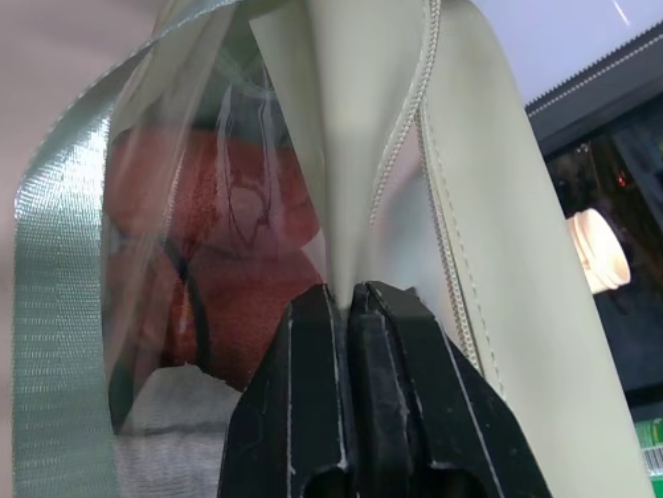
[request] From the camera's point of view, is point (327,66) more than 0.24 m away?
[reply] no
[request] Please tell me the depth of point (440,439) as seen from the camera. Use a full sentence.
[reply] Point (440,439) has a depth from the camera of 6.2 cm.
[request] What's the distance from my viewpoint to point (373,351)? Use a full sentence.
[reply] From where the picture was taken, point (373,351) is about 7.3 cm away.
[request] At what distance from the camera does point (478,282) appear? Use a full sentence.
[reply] The camera sees point (478,282) at a depth of 11.4 cm.
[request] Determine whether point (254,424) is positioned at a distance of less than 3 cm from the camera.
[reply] no
